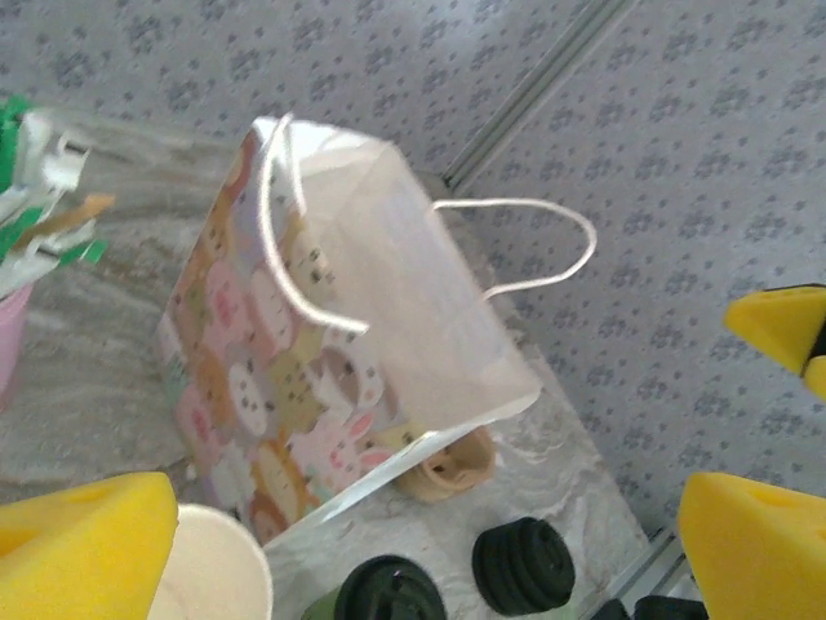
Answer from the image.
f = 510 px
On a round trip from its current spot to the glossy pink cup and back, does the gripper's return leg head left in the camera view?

no

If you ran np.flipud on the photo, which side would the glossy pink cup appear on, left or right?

left

